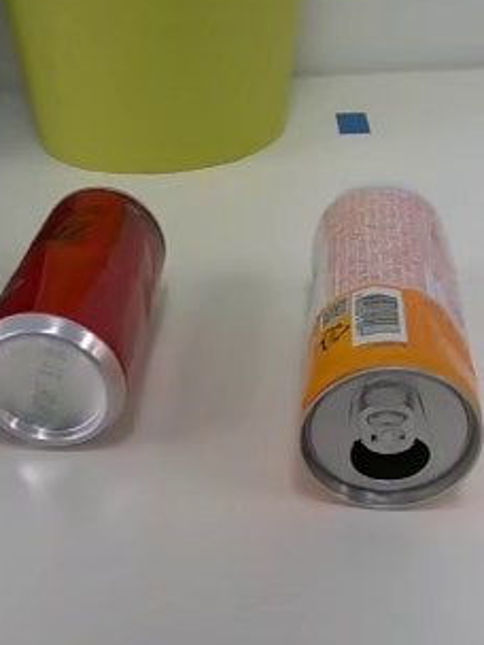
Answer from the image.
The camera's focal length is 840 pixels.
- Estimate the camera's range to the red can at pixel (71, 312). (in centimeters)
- Roughly 25.8 cm.
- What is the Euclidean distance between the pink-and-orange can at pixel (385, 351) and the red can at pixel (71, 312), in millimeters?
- roughly 96 mm
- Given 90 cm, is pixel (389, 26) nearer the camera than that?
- Yes.
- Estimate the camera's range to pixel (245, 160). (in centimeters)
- 50.7 cm or so.
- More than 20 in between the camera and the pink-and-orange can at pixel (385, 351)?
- No.
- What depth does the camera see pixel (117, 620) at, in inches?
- Looks like 8.6 in.
